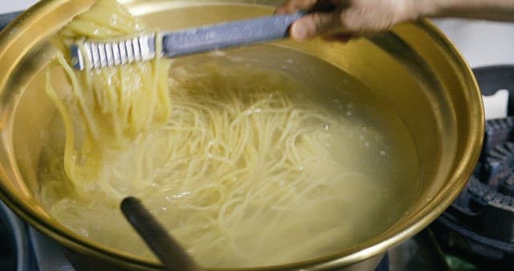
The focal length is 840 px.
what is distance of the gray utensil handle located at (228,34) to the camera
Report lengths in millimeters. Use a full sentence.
The gray utensil handle located at (228,34) appears at a camera distance of 864 millimeters.
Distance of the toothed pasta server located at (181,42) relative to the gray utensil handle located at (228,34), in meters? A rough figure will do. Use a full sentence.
The toothed pasta server located at (181,42) lies at a distance from the gray utensil handle located at (228,34) of about 0.05 meters.
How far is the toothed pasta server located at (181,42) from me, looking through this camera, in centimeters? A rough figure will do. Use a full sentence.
The toothed pasta server located at (181,42) is at a depth of 86 centimeters.
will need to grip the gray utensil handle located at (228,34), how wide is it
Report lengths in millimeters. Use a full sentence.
Measured across, the gray utensil handle located at (228,34) comes to 25 millimeters.
